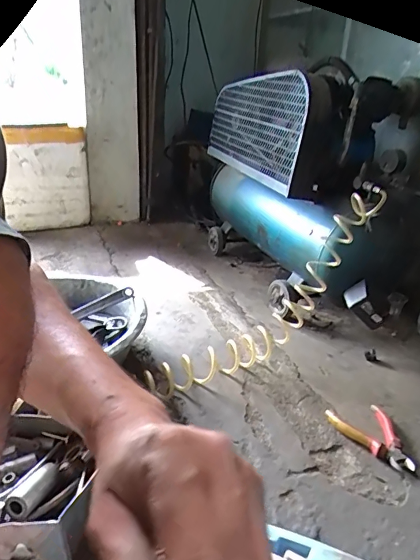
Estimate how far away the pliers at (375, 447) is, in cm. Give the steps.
Opposite edges: (326, 409), (416, 472)
Physical span across the view ≈ 20.8 cm
Span in the image = √((416 − 326)² + (472 − 409)²) = 110 px
Focal length ≈ 450 px
Distance from the camera = focal length × physical span ÷ span in the image = 450 × 20.8 ÷ 110 = 85.1 cm
